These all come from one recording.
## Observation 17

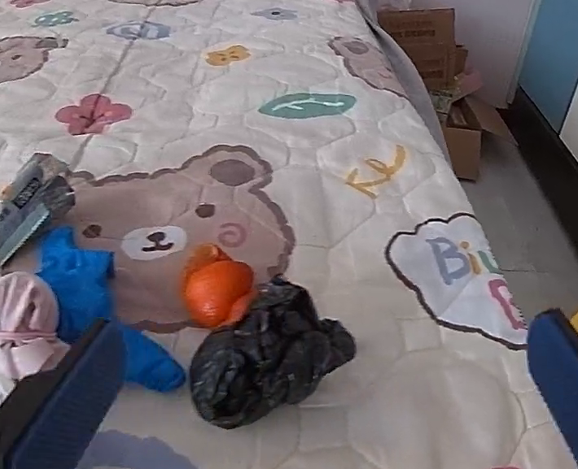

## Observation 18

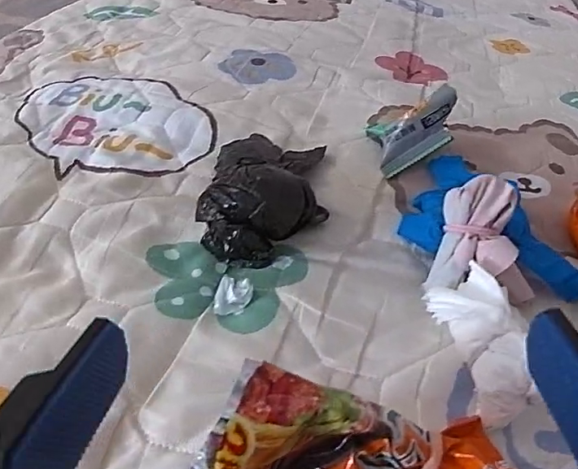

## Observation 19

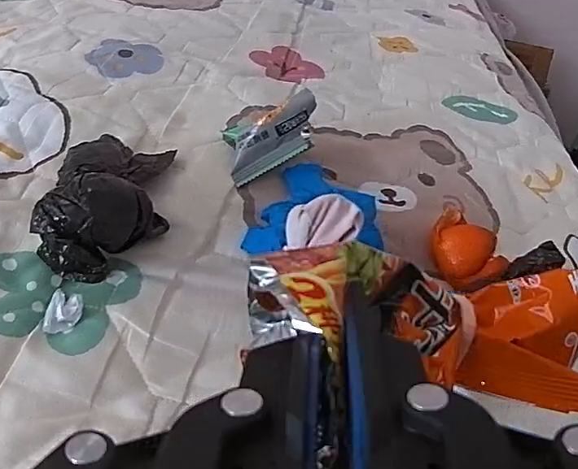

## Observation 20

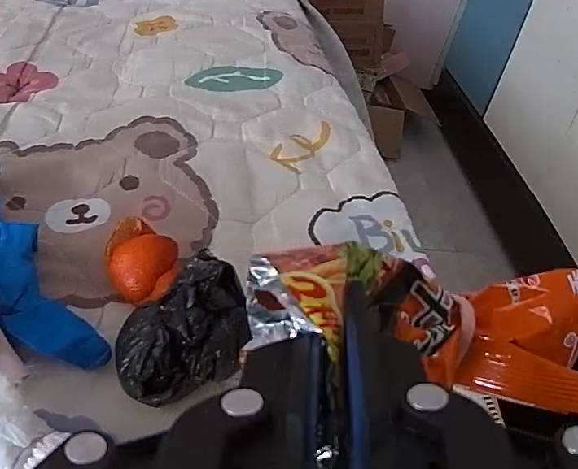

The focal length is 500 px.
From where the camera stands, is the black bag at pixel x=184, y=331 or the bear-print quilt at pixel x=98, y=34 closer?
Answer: the black bag
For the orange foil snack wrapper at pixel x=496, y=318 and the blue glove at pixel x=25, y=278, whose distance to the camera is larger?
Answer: the blue glove
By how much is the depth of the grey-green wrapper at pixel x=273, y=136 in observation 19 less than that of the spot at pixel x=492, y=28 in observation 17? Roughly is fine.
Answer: 46 inches
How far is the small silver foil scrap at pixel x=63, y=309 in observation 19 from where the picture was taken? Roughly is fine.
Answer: approximately 10 inches
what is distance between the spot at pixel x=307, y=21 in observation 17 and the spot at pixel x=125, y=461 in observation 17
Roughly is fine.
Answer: approximately 28 inches
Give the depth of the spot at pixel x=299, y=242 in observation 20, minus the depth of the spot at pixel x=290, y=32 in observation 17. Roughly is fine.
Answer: -14 inches
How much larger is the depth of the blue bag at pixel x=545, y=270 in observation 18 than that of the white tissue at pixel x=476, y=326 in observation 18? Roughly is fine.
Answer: approximately 2 inches
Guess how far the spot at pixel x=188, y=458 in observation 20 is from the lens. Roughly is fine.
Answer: approximately 3 inches
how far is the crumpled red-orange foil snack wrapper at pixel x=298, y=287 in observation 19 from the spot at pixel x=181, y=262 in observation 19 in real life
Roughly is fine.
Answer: approximately 7 inches
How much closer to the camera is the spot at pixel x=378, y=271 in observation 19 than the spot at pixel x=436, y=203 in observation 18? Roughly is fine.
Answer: 7 inches
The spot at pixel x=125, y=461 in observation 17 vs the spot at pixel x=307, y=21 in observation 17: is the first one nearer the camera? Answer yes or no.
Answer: yes
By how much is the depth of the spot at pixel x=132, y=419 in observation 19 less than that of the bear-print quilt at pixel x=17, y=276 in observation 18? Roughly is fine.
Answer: 2 inches
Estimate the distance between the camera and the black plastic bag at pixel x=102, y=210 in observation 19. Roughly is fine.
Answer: approximately 10 inches
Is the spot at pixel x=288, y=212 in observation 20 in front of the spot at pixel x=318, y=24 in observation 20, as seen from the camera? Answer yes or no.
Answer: yes
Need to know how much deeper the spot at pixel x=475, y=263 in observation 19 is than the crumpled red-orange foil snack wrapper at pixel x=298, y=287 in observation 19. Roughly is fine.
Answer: approximately 8 inches
